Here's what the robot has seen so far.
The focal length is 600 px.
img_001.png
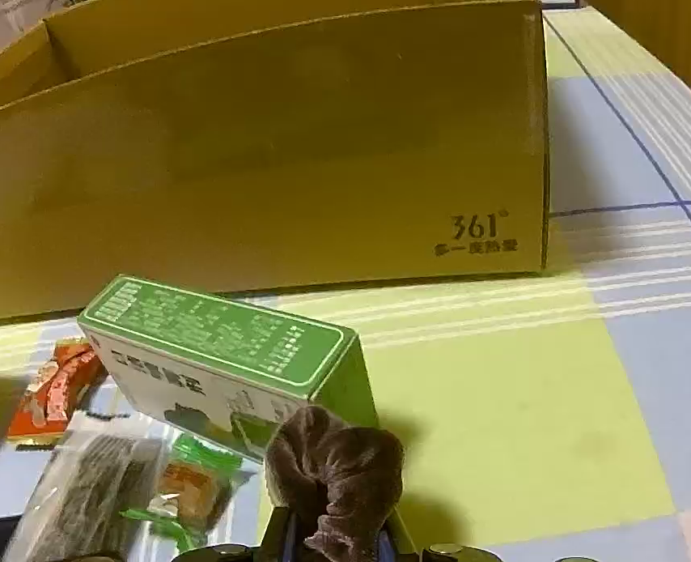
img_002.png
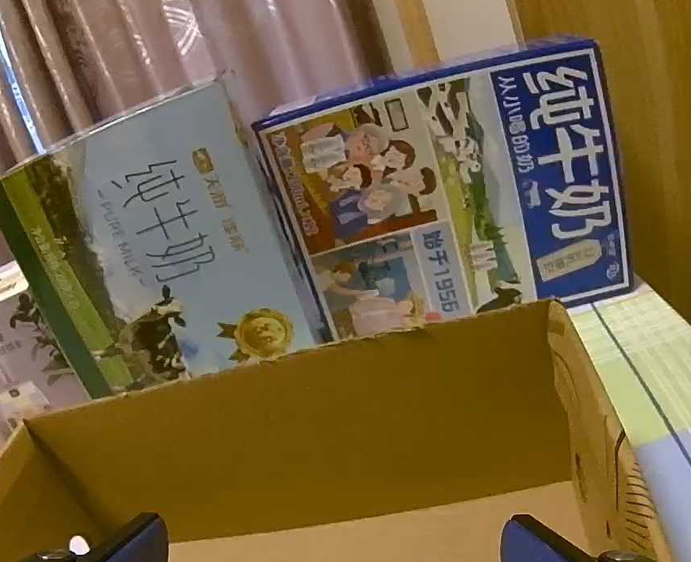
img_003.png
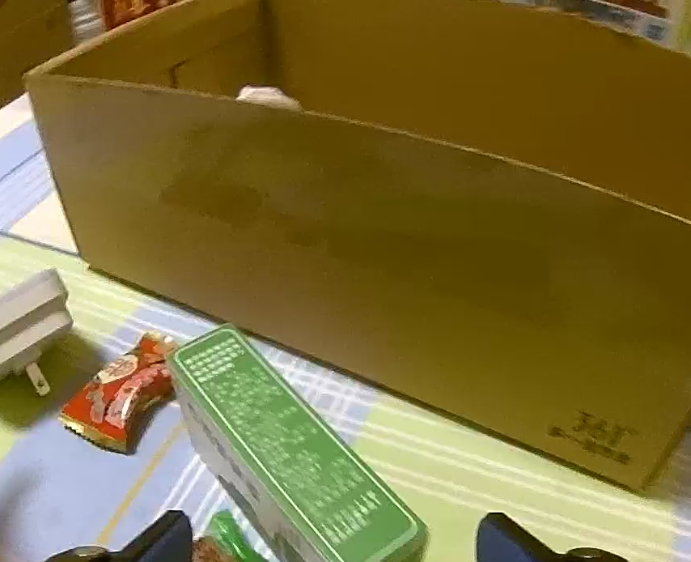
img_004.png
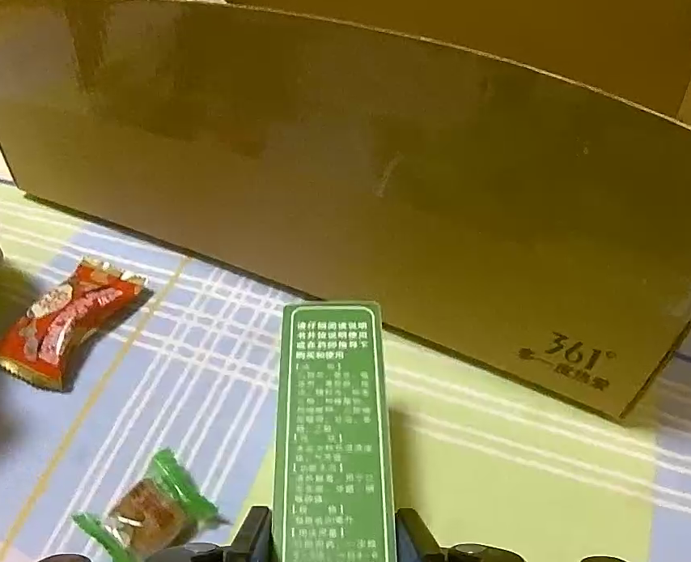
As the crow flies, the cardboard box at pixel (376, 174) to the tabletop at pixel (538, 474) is 0.123 m.
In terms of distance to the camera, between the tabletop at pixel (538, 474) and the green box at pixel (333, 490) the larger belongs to the tabletop.
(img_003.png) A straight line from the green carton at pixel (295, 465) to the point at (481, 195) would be 0.103 m long.
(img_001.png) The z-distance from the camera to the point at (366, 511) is 0.125 m.
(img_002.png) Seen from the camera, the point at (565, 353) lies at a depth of 0.264 m.
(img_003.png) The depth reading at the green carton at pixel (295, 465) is 0.182 m.
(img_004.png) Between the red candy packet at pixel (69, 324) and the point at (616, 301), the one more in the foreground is the point at (616, 301).
